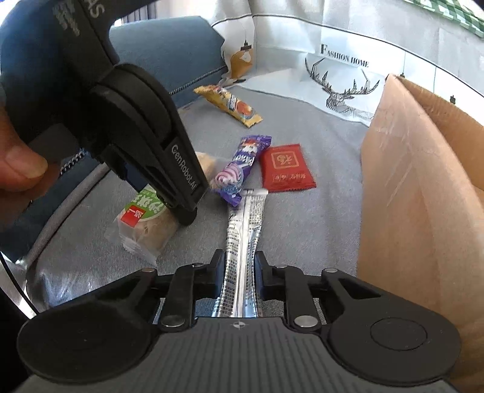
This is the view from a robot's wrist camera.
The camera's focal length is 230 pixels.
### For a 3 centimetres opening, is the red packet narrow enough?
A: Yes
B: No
B: No

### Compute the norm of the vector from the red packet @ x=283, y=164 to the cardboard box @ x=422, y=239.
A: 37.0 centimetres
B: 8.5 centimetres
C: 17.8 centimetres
C: 17.8 centimetres

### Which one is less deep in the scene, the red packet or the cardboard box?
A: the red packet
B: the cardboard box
B: the cardboard box

